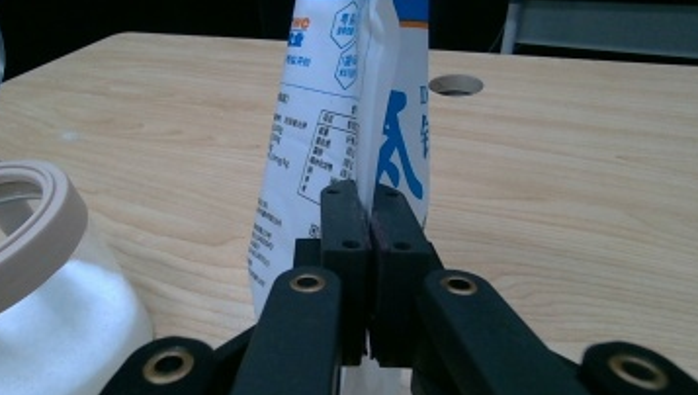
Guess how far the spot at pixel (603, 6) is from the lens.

133.6 cm

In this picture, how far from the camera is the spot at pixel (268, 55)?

50.8 cm

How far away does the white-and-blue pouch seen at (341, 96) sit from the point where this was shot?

12.0 cm

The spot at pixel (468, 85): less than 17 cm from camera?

no

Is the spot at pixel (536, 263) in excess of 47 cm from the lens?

no

